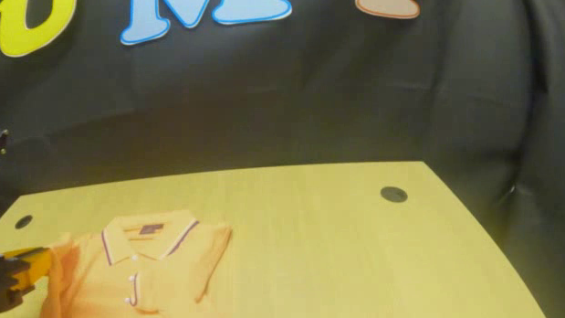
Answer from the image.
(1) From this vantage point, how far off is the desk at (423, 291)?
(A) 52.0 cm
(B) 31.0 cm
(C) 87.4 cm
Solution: B
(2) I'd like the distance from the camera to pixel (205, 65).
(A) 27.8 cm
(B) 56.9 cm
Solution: B
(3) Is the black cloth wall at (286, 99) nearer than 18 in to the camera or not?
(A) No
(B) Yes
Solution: A
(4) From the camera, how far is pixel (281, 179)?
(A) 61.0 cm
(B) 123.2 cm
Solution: A
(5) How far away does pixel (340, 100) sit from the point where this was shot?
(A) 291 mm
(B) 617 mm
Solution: B
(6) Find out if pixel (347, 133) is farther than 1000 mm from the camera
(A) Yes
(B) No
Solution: B
